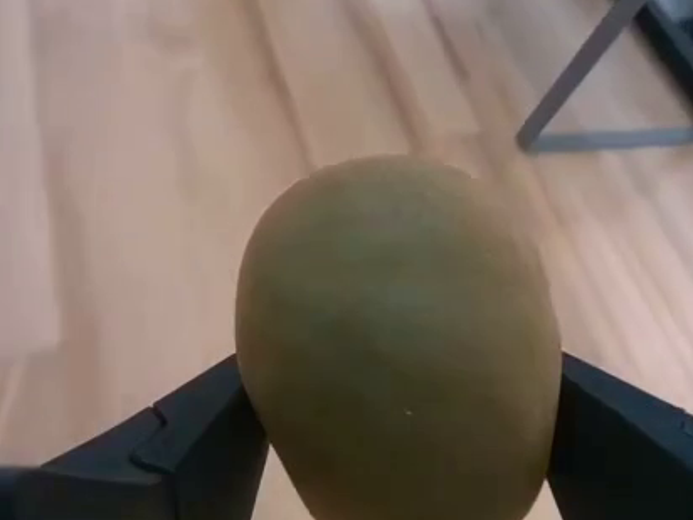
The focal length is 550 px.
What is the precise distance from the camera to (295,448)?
0.075 m

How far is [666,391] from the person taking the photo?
0.322 meters

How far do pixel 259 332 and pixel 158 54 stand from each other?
0.304m

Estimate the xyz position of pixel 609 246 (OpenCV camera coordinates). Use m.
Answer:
(0.180, -0.009, 0.368)

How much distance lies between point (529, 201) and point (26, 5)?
328 mm

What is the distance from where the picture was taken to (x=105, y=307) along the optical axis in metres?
0.248

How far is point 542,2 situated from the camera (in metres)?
0.496

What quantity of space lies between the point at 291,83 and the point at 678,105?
0.363 metres

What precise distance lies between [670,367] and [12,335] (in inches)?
14.13

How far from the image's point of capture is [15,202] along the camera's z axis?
0.848ft

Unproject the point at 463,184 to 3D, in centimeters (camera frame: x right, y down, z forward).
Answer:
(1.5, -1.0, 7.0)

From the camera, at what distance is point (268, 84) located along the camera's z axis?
0.343 metres

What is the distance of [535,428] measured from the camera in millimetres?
72

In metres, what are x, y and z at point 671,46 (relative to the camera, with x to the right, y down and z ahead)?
(0.308, -0.202, 0.506)

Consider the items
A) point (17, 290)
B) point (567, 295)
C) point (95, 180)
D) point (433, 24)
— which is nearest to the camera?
point (17, 290)

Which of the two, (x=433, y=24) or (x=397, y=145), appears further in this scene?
(x=433, y=24)

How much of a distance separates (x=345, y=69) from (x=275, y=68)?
0.049 meters

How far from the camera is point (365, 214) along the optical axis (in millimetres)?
65

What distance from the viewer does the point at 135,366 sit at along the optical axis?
0.784 ft

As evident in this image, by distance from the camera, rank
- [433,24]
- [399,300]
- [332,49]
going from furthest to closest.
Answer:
1. [433,24]
2. [332,49]
3. [399,300]

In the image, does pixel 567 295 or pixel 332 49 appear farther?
pixel 332 49

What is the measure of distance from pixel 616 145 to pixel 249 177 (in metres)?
0.295

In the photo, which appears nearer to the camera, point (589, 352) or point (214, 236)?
point (214, 236)
